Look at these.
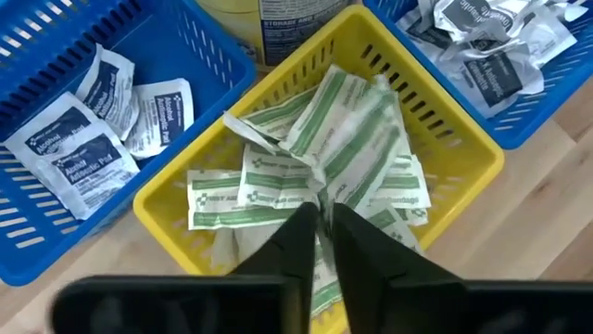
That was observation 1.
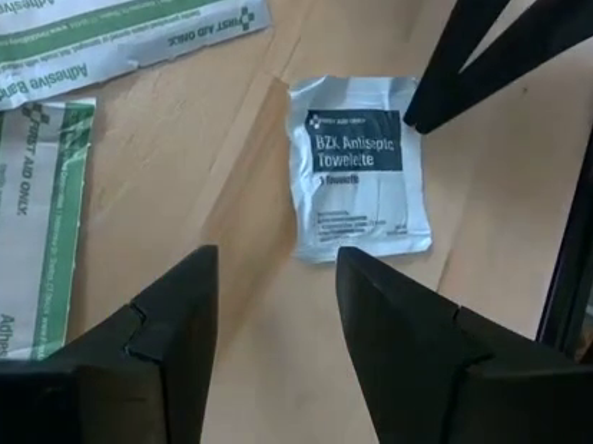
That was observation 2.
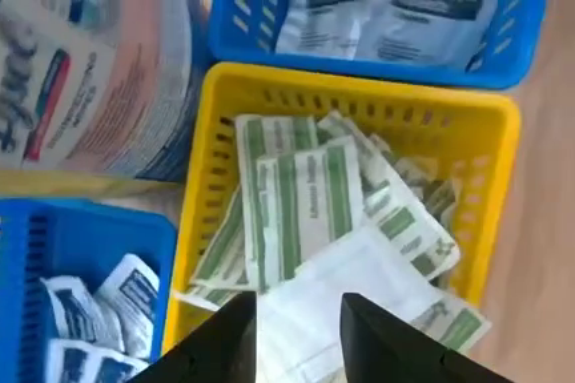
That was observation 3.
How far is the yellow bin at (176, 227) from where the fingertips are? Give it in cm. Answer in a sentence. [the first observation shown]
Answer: The separation between the fingertips and the yellow bin at (176, 227) measures 8.0 centimetres.
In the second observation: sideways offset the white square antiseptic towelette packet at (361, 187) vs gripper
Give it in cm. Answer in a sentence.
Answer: In the left-right direction, the white square antiseptic towelette packet at (361, 187) is displaced from the claw by 2.8 centimetres right.
